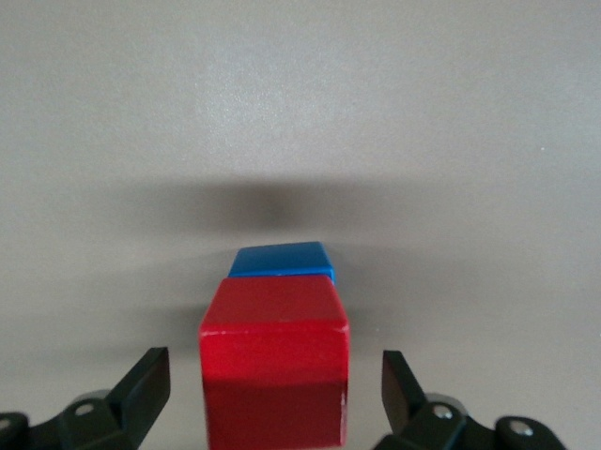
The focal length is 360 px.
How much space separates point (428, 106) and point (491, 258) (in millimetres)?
99

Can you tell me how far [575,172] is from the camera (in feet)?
0.697

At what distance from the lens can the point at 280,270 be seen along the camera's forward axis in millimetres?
170

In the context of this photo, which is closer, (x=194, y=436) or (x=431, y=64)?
(x=431, y=64)

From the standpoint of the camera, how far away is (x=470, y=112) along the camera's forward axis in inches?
7.95

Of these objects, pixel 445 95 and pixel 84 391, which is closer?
pixel 445 95

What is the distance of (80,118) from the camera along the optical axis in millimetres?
191

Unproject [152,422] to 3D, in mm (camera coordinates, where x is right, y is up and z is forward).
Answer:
(-55, -72, 133)

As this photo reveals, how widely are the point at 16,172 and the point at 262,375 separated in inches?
7.02

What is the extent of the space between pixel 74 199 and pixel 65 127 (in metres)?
0.039

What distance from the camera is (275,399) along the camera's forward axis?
0.121 meters

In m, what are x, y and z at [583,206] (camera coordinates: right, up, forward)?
(0.169, 0.012, 0.217)

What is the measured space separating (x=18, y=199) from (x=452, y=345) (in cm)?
26.9

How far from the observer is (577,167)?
8.35 inches

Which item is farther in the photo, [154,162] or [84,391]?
[84,391]

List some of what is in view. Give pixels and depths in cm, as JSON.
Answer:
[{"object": "blue cube", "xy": [282, 260], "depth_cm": 18.4}, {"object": "red block", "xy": [274, 370], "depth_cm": 11.9}]

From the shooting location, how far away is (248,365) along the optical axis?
4.66 inches

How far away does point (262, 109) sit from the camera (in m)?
0.195
